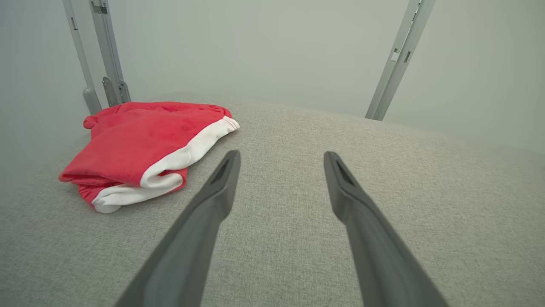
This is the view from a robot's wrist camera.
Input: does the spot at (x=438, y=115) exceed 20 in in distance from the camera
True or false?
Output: True
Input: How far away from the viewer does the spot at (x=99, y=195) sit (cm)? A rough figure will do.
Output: The spot at (x=99, y=195) sits about 18 cm away.
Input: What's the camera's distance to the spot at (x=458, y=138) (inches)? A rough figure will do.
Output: Around 18 in.
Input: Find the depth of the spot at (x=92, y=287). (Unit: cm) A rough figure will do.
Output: It's about 15 cm away.
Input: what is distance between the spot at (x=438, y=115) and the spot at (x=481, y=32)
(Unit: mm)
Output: My estimate is 284 mm.
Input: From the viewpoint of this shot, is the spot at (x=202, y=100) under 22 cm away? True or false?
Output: False
